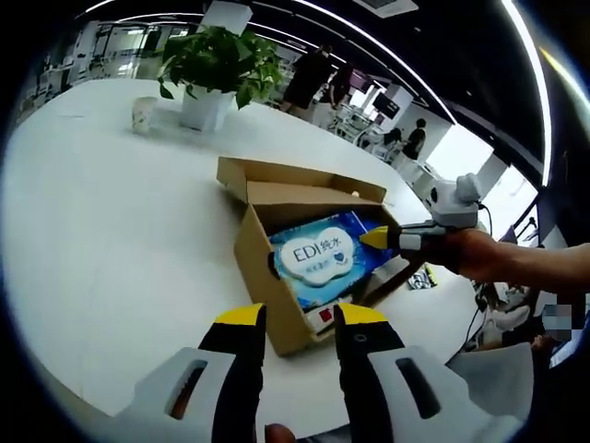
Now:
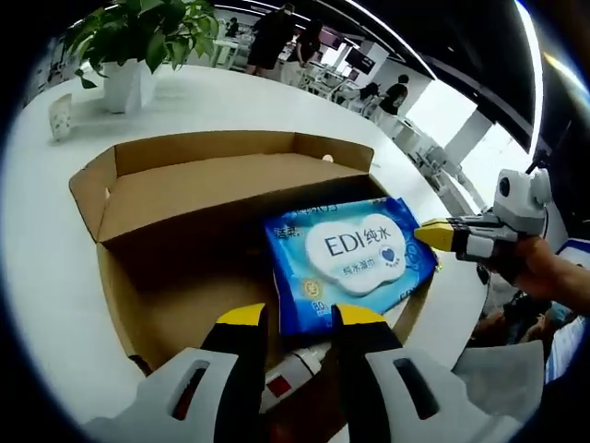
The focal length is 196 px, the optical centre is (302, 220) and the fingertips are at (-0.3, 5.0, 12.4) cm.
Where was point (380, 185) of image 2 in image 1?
[389, 213]
